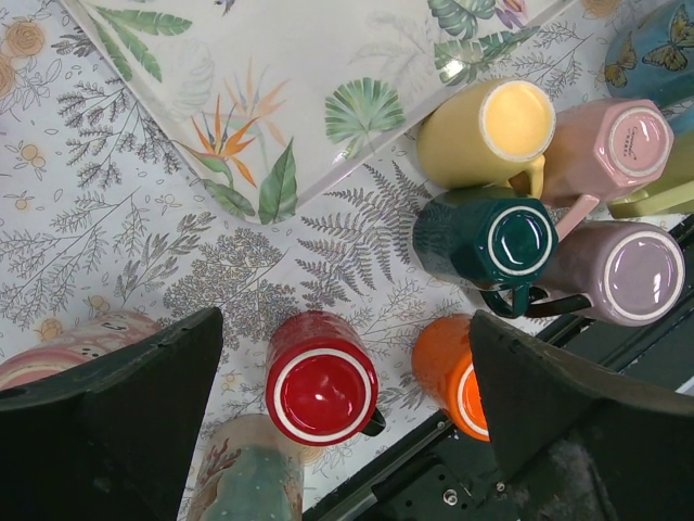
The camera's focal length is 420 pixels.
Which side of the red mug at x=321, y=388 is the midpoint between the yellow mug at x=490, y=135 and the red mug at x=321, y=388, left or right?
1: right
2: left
1
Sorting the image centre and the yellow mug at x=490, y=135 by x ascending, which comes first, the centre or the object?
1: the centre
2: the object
1
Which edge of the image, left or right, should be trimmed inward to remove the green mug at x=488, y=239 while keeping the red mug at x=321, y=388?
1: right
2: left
1
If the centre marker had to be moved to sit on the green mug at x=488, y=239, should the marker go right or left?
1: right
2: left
1
